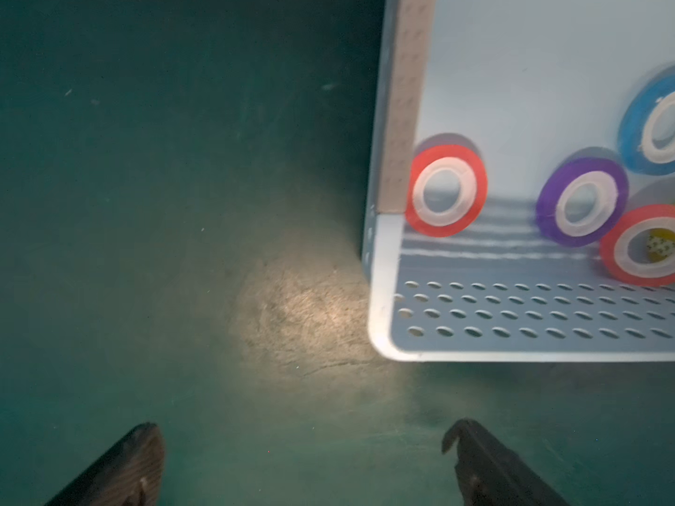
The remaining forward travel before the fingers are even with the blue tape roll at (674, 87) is 14.9 centimeters.
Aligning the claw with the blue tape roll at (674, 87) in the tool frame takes 22.2 centimeters to the right and 7.9 centimeters up.
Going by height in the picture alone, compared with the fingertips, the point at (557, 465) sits lower.
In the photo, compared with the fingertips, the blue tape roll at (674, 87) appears higher.
